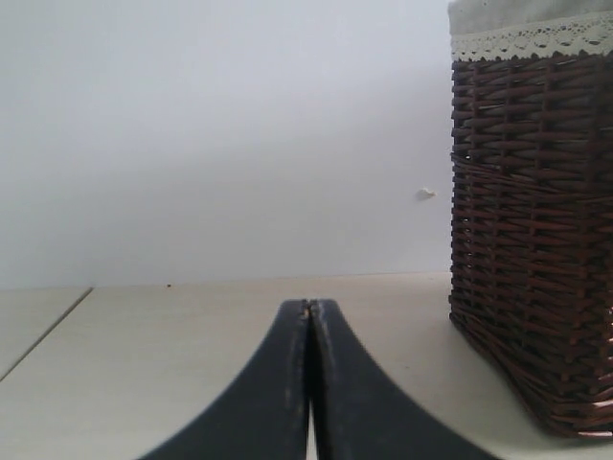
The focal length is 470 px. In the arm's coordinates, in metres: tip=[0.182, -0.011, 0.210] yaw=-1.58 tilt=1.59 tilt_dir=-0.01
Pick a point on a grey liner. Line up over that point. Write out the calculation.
Grey liner: at (528, 25)
Spot straight below the gripper: below the image
Gap right in the image ≈ 0.167 m
Gap up in the image ≈ 0.272 m
Image right, in the arm's axes = (cos(yaw), sin(yaw)) = (cos(-1.58), sin(-1.58)) = (-0.009, -1.000)
Image up, in the arm's axes = (-sin(yaw), cos(yaw)) = (1.000, -0.009)
Move = gap right × image right + gap up × image up = 0.167 × (-0.009, -1.000) + 0.272 × (1.000, -0.009) = (0.270, -0.169) m
Target = tip + move = (0.182, -0.011) + (0.270, -0.169) = (0.452, -0.180) m
Length of the move = √(0.270² + (-0.169)²) = 0.319 m
Lined up before the move (within 0.02 m)? 0.319 ≥ 0.02, so no
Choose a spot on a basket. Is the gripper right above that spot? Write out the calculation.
Basket: at (535, 241)
Spot straight below the gripper: below the image
Gap right in the image ≈ 0.179 m
Gap up in the image ≈ 0.245 m
Image right, in the arm's axes = (cos(yaw), sin(yaw)) = (cos(-1.58), sin(-1.58)) = (-0.009, -1.000)
Image up, in the arm's axes = (-sin(yaw), cos(yaw)) = (1.000, -0.009)
Move = gap right × image right + gap up × image up = 0.179 × (-0.009, -1.000) + 0.245 × (1.000, -0.009) = (0.243, -0.181) m
Target = tip + move = (0.182, -0.011) + (0.243, -0.181) = (0.425, -0.192) m
Length of the move = √(0.243² + (-0.181)²) = 0.303 m
Lined up (within 0.02 m)? 0.303 ≥ 0.02, so no
